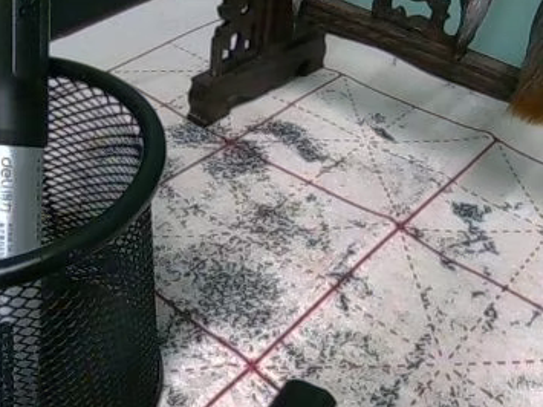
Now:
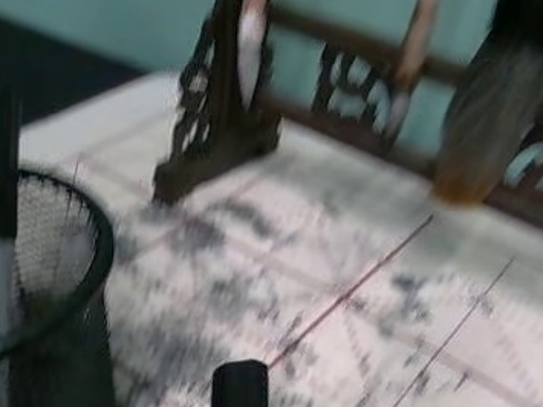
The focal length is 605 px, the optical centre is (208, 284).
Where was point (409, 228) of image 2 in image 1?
[471, 151]
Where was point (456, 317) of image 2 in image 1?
[527, 247]
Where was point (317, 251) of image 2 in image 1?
[370, 176]
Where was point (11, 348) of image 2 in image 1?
[44, 268]
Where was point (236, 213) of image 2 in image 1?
[279, 135]
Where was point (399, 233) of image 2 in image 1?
[461, 157]
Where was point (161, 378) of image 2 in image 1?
[203, 309]
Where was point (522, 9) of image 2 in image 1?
out of view
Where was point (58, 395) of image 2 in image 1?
[98, 323]
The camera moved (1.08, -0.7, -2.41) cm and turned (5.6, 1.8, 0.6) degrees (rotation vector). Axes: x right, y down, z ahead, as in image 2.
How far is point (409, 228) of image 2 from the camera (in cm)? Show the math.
Match in image 1: (471, 151)
Lens distortion: small
Without the rotation = (471, 151) rotated by (-5.6, -1.8, -0.6) degrees = (444, 211)
Disparity in x = 444 - 409 = 35 px
Pixels from centre = 444 - 208 = 236 px
Depth = (focal length * move right - pixels from centre * move ahead) / disparity = (605 * 1.08 - 236 * (-2.41)) / 35 = (653.4 - (-568.76)) / 35 = 1222.16 / 35 = 34.9 cm
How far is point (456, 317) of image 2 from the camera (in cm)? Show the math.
Match in image 1: (527, 247)
Lens distortion: small
Without the rotation = (527, 247) rotated by (-5.6, -1.8, -0.6) degrees = (503, 303)
Disparity in x = 503 - 456 = 47 px
Pixels from centre = 503 - 208 = 295 px
Depth = (focal length * move right - pixels from centre * move ahead) / disparity = (605 * 1.08 - 295 * (-2.41)) / 47 = (653.4 - (-710.95)) / 47 = 1364.35 / 47 = 29.0 cm
